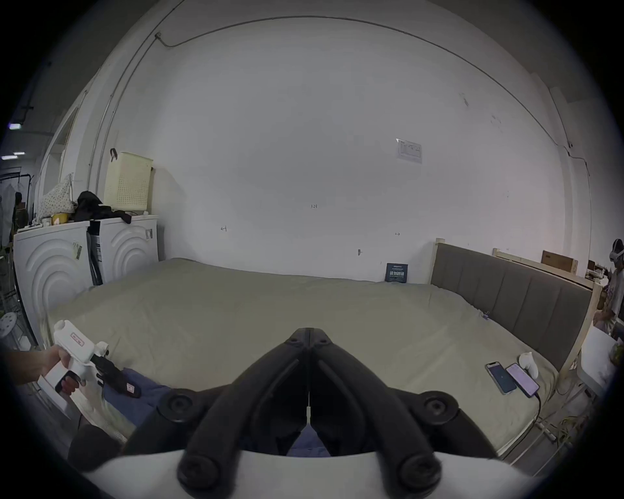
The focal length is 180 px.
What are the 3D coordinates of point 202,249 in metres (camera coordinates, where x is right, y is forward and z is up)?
(-0.841, 1.256, 0.004)

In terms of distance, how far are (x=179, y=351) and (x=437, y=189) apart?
1692 millimetres

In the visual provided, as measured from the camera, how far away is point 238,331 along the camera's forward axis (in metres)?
0.522

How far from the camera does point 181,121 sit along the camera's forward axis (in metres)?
1.082

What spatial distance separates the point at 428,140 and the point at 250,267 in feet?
5.500

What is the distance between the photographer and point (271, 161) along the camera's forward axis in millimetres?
1151

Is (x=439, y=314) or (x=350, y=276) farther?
(x=350, y=276)

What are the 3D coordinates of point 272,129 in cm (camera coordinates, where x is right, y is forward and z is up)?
(-28.3, 111.0, 85.6)

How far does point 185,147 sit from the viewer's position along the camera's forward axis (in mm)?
1128

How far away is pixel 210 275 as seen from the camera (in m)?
0.967

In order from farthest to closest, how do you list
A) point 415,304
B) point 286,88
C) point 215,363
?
point 286,88 → point 415,304 → point 215,363

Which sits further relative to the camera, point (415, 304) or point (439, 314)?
point (415, 304)

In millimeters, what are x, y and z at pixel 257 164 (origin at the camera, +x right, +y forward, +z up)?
(-377, 1155, 587)

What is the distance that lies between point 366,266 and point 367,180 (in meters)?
0.593

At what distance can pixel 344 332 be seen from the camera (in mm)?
584

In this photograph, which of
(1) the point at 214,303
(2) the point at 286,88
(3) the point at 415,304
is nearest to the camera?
(1) the point at 214,303

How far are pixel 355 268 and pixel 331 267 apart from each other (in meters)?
0.164

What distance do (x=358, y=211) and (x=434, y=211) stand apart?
602 millimetres

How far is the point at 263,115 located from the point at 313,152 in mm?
489

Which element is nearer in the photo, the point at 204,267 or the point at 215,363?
the point at 215,363

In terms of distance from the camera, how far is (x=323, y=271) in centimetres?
125.6

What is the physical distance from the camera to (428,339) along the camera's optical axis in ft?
1.692

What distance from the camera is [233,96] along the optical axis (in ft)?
3.461
